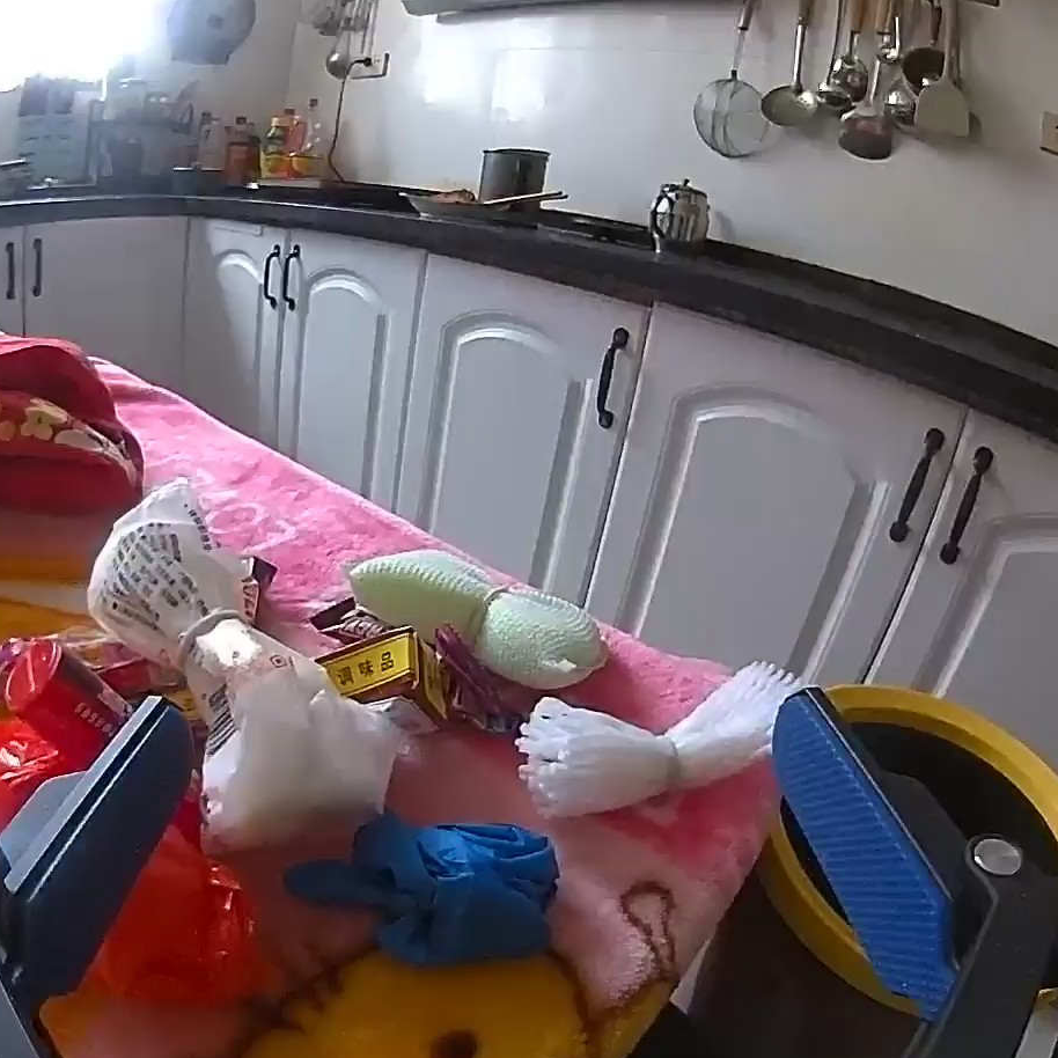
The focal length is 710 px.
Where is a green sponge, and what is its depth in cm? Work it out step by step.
Pixel: (487, 617)
Endpoints: (364, 562), (598, 667)
Apparent size = sqrt((598 - 364)^2 + (667 - 562)^2) = 256 px
Physical size ≈ 12.4 cm
Depth = focal length * physical size / apparent size = 710 * 12.4 / 256 = 34.4 cm
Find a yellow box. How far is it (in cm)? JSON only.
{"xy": [383, 675], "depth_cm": 26.9}
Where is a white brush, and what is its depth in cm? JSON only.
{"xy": [649, 750], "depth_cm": 27.9}
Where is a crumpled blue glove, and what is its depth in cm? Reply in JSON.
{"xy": [441, 878], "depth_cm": 20.6}
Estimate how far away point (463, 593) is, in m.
0.345
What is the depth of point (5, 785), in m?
0.179
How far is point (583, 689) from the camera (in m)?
0.356
